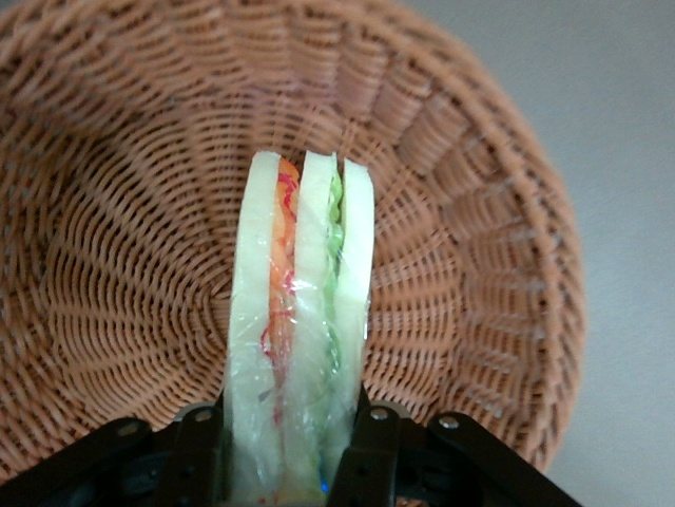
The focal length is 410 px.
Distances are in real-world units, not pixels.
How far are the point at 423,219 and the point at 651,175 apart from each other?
118 millimetres

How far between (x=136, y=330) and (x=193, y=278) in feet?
0.138

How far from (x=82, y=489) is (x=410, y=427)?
0.274ft

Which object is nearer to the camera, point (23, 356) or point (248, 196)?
point (248, 196)

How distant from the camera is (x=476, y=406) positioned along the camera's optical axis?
0.198 metres

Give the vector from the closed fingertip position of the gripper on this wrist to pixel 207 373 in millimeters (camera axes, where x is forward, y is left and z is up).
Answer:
(58, 60, -10)

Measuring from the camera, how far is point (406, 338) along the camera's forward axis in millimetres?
212

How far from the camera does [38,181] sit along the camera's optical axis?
183 mm

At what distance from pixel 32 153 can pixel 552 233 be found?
217 mm

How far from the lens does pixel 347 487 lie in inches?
3.32

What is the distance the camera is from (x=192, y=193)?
200 millimetres

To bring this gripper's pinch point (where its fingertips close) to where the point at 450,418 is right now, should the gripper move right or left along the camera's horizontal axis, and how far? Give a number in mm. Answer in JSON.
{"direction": "right", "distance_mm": 43}

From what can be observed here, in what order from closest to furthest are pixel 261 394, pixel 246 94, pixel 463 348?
pixel 261 394
pixel 246 94
pixel 463 348

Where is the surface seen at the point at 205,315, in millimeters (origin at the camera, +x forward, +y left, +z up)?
(216, 72, -30)

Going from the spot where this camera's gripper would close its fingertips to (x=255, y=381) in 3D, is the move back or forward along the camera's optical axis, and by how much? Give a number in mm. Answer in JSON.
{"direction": "back", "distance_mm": 42}

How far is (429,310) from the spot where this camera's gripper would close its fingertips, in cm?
7.6

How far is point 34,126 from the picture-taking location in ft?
0.543

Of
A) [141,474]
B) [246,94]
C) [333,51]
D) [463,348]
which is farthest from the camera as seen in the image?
[463,348]

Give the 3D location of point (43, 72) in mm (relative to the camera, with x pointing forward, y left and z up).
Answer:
(152, 111, 69)

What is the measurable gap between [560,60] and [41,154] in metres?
0.241

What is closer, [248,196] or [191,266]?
[248,196]

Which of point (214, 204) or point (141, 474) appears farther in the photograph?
point (214, 204)

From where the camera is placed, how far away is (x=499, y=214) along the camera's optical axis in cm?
16.7

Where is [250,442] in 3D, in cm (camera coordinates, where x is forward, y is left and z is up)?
(11.7, 2.6, -5.2)

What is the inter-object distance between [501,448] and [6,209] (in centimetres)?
21.7

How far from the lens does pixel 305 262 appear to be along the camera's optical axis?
0.131 metres

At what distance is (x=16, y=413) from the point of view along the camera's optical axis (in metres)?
0.204
